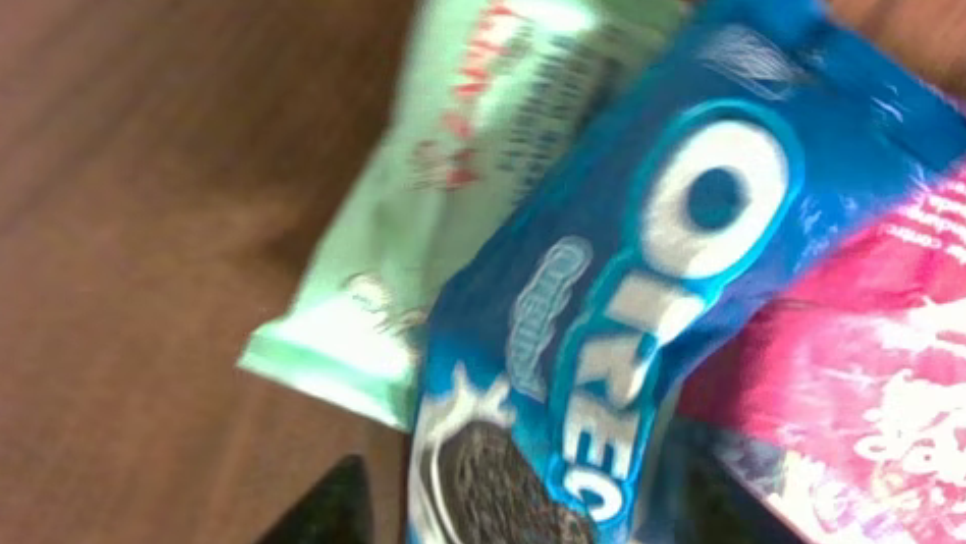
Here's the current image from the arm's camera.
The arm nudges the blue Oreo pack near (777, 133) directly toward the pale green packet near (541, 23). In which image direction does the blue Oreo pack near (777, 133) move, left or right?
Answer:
left
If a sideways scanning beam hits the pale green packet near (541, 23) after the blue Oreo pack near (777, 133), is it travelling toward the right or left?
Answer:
left
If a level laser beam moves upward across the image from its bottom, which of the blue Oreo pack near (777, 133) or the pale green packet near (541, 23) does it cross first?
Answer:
the blue Oreo pack
